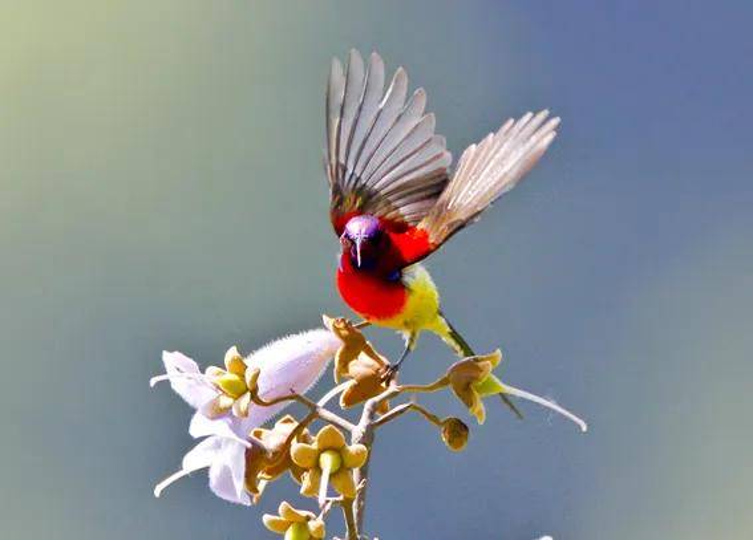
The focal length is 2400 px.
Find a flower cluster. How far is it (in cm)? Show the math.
Position in the image: (295, 441)
Opposite edges: (191, 433), (582, 421)
Apparent size = √((582 - 191)² + (433 - 421)²) = 391 px
Real size ≈ 11.7 cm
Depth = focal length · real size / apparent size = 2400 · 11.7 / 391 = 71.8 cm
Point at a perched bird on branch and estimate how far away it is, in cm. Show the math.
Position in the image: (408, 194)
Opposite edges: (395, 369), (403, 69)
Apparent size = √((403 - 395)² + (369 - 69)²) = 300 px
Real size ≈ 9.6 cm
Depth = focal length · real size / apparent size = 2400 · 9.6 / 300 = 76.8 cm
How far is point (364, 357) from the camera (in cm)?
75.0
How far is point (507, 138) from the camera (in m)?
0.756
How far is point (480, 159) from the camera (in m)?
0.758
